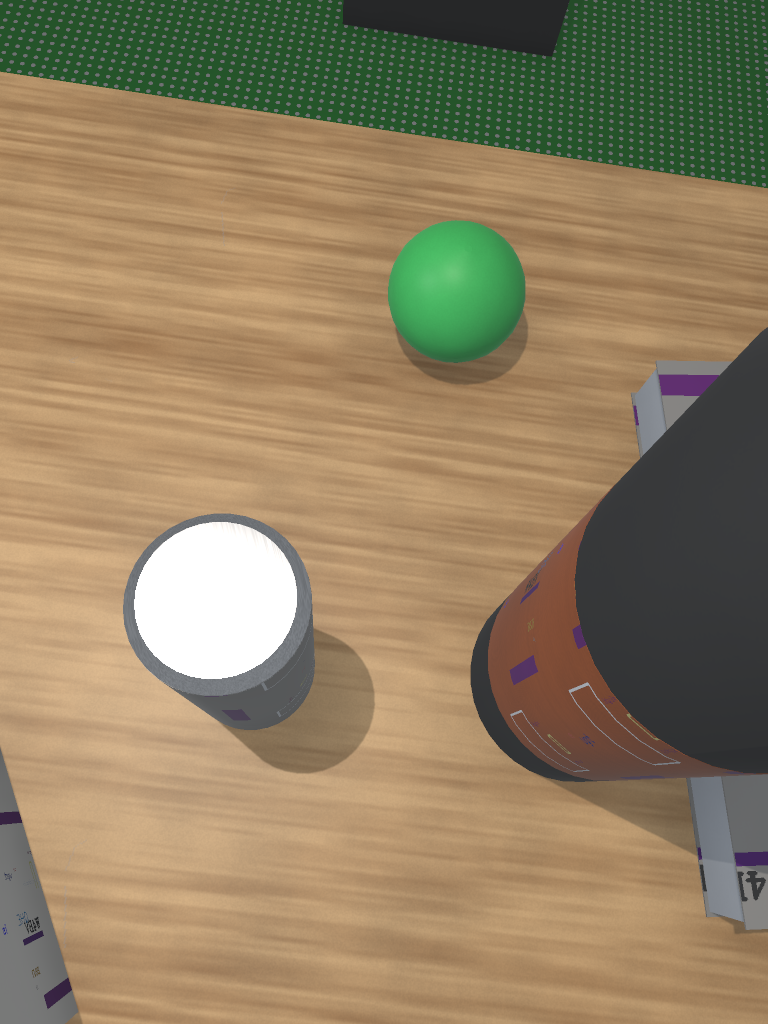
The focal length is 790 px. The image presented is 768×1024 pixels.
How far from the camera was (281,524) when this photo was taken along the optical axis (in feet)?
1.216

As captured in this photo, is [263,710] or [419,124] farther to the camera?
[419,124]

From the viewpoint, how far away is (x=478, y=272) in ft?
1.146

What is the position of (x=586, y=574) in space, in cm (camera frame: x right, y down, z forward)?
(5.1, 1.6, 20.0)

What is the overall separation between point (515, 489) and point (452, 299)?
96mm

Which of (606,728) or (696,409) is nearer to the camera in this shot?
(696,409)

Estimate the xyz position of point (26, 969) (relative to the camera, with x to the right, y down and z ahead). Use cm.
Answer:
(-12.2, 15.7, 27.1)

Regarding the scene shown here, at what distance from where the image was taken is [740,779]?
0.315 meters

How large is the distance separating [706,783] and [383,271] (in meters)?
0.292

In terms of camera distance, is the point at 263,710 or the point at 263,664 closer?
the point at 263,664

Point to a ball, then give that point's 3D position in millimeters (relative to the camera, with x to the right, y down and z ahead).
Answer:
(456, 291), at (32, -98, 350)

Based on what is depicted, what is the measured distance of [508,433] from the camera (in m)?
0.395

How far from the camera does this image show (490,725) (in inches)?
13.20

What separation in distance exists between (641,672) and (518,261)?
242 millimetres

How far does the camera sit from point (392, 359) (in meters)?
0.405

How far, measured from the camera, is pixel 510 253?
1.185ft

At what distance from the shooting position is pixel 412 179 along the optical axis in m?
0.444

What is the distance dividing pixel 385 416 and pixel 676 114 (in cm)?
149.9
